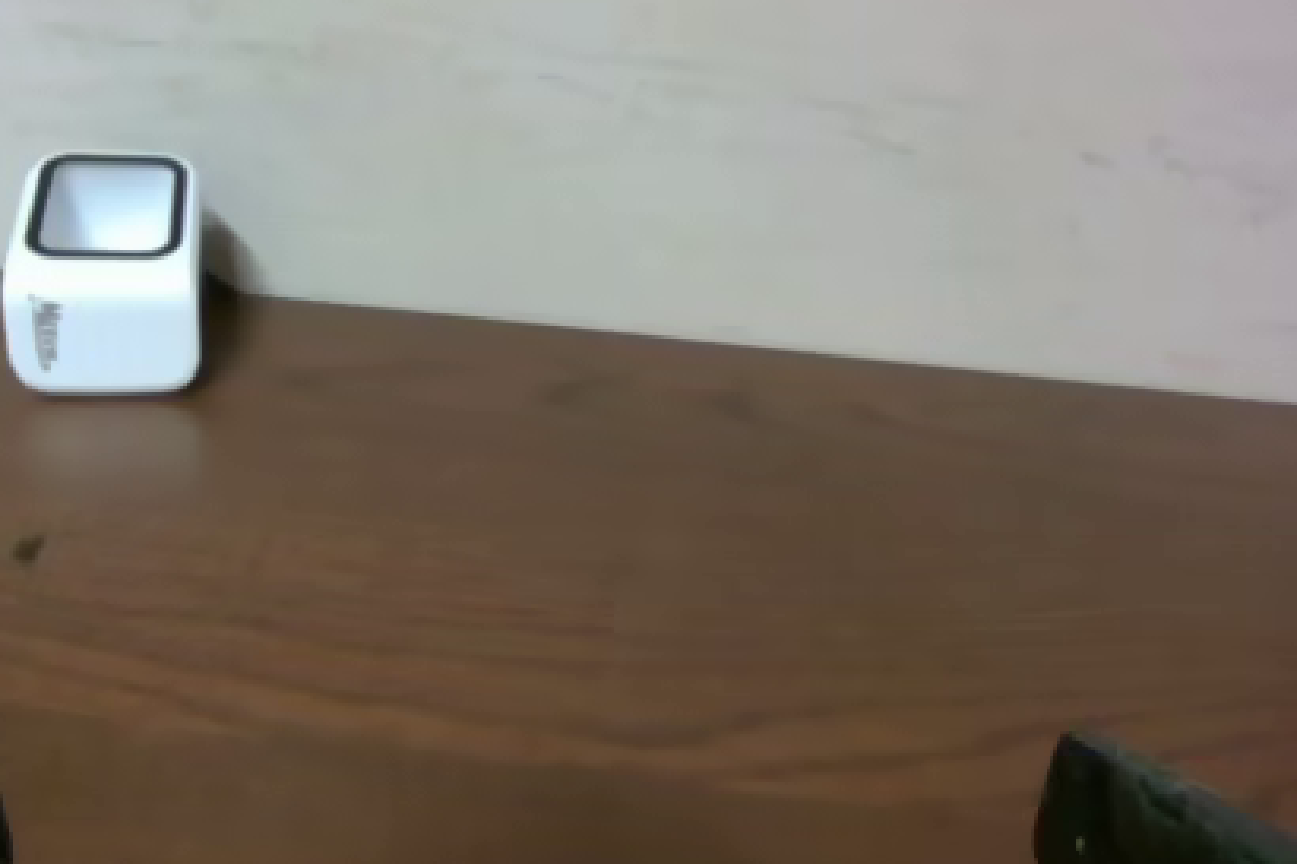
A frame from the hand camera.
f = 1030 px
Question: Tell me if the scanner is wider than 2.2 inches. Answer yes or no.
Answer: yes

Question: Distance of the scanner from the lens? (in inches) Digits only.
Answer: 18.2

